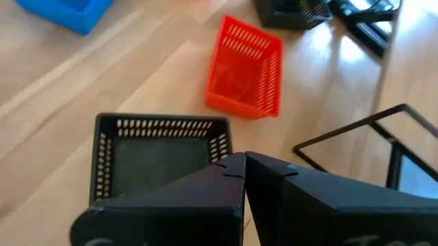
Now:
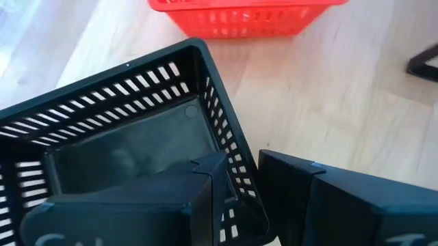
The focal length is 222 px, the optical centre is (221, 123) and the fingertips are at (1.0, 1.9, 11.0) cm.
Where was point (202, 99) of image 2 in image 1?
[209, 142]
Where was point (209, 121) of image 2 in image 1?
[208, 153]
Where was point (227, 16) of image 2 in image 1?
[230, 105]
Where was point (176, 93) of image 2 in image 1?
[198, 134]
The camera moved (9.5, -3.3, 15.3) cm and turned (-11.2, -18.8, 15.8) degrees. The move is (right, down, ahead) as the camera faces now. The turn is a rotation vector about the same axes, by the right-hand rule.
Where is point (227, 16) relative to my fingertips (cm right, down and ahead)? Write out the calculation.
In image 1: (230, 105)
Lens distortion: small
Without the rotation = (230, 105) rotated by (11.2, 18.8, -15.8) degrees = (295, 45)
Shift in x = 295 − 227 = 68 px
Pixels from centre = 295 − 221 = 74 px
Depth = (focal length × move right − pixels from centre × move ahead) ÷ shift = (222 × 9.5 − 74 × 15.3) ÷ 68 = (2109 − 1132.2) ÷ 68 = 976.8 ÷ 68 = 14.4 cm
Right of the camera ≈ 0.4 cm
Down from the camera ≈ -7.1 cm
Offset = (right, down, depth) − fingertips = (0.4, -7.1, 14.4) − (1.0, 1.9, 11.0) = (-0.6, -9.0, 3.4) cm
Would the fingertips close on that exact spot? no
